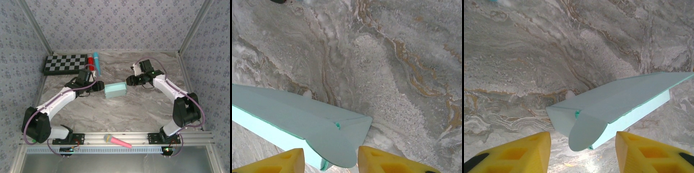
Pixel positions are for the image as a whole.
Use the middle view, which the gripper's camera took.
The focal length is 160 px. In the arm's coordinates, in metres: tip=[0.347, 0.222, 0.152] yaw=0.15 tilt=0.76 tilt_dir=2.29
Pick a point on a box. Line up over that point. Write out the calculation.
Box: at (300, 122)
Going straight down, the gripper lands at: (342, 150)
Gap right in the image ≈ -0.034 m
Gap up in the image ≈ 0.019 m
Image right, in the arm's axes = (cos(yaw), sin(yaw)) = (cos(0.15), sin(0.15)) = (0.989, 0.149)
Image up, in the arm's axes = (-sin(yaw), cos(yaw)) = (-0.149, 0.989)
Move = gap right × image right + gap up × image up = -0.034 × (0.989, 0.149) + 0.019 × (-0.149, 0.989) = (-0.036, 0.014) m
Goal = tip + move = (0.347, 0.222) + (-0.036, 0.014) = (0.311, 0.236) m
Distance to move = √((-0.036)² + 0.014²) = 0.039 m
Lined up before the move (within 0.02 m)? 0.039 ≥ 0.02, so no
